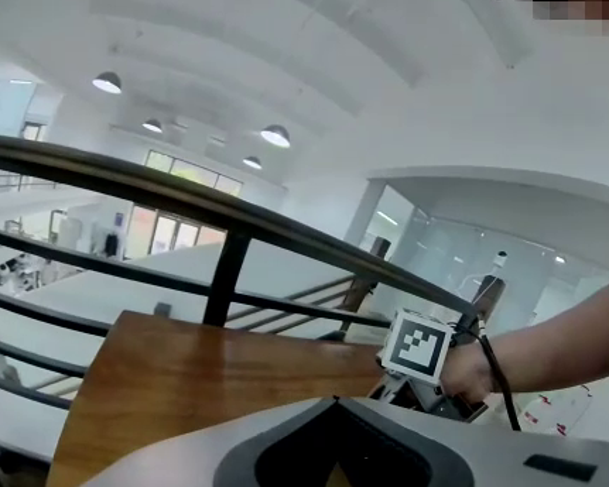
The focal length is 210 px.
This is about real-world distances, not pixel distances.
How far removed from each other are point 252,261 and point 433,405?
6.632 feet

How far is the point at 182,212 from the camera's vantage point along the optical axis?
0.454m

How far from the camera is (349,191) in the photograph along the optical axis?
3.776m

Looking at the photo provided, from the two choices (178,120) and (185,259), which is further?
(178,120)

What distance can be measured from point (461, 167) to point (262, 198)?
19.604ft

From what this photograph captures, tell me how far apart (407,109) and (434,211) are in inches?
81.13

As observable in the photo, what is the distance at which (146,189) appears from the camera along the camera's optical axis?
1.333 feet

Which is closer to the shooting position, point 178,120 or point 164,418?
point 164,418

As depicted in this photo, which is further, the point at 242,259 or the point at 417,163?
the point at 417,163

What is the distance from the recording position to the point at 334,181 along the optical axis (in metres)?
4.369

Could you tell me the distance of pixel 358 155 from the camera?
11.324 ft

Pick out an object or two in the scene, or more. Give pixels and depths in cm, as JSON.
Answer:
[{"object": "table", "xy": [195, 379], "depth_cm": 27.7}]

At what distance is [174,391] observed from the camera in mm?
237

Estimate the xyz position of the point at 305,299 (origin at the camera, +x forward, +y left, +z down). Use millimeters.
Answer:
(2287, -8, 614)

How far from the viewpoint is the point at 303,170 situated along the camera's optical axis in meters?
5.616

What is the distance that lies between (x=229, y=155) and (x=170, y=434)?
22.874 feet

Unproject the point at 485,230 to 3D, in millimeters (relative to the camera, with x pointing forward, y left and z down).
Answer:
(2898, -2982, -358)

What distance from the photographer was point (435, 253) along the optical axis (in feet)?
11.834
